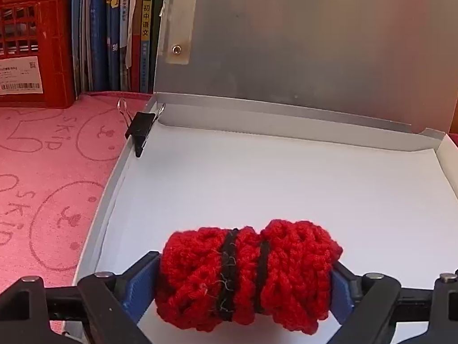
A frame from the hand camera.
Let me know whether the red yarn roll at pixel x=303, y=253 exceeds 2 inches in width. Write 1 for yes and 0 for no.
0

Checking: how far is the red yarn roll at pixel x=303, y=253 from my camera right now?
5.0 inches.

